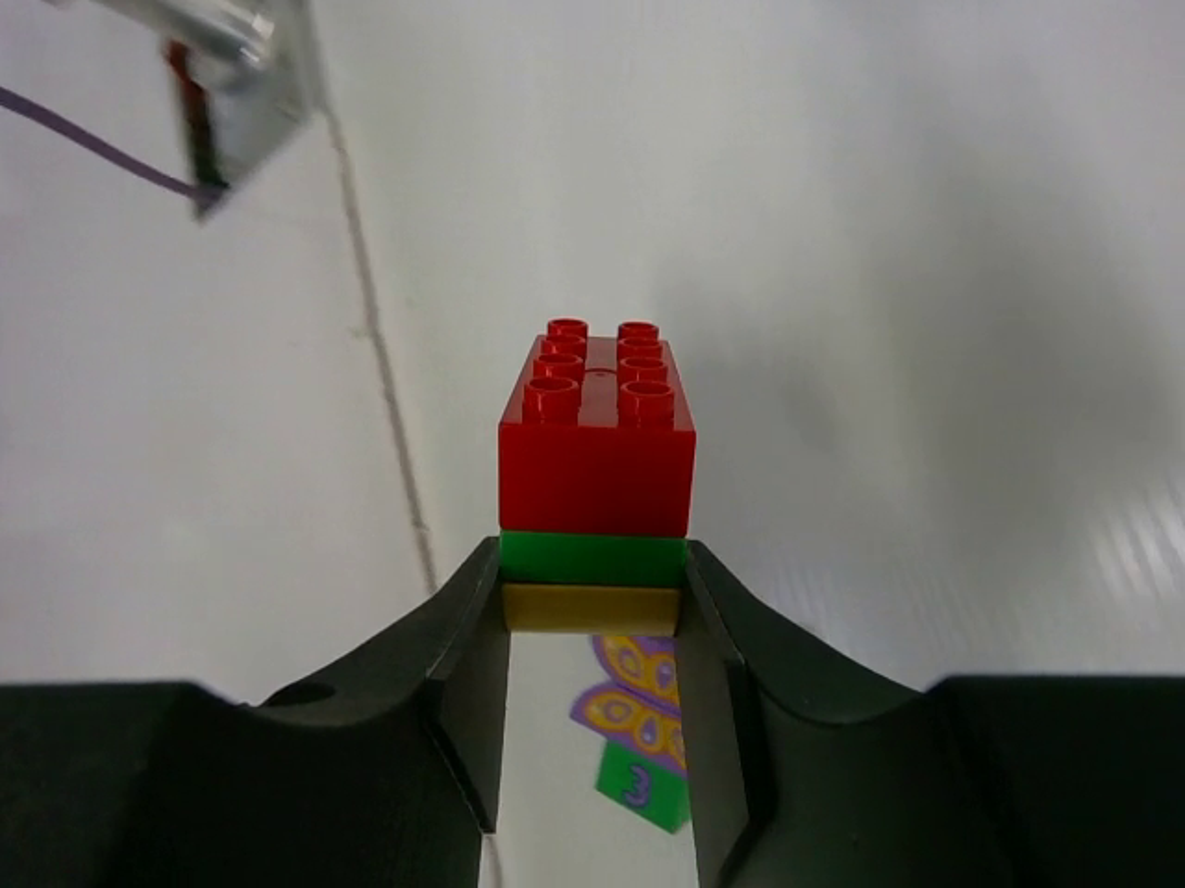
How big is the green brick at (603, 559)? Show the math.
Actual span ≈ 3.1 cm
Opposite edges: (500, 556), (683, 562)
Span in the image = √((683 - 500)² + (562 - 556)²) = 183 px
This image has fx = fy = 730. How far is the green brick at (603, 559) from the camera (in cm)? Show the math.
Distance = focal length · actual span / span in the image = 730 · 3.1 / 183 = 12.4 cm
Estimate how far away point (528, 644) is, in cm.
29.8
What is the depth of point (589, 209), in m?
0.286
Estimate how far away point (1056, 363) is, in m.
0.201
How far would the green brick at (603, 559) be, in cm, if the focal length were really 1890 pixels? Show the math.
Distance = focal length · actual span / span in the image = 1890 · 3.1 / 183 = 32.0 cm
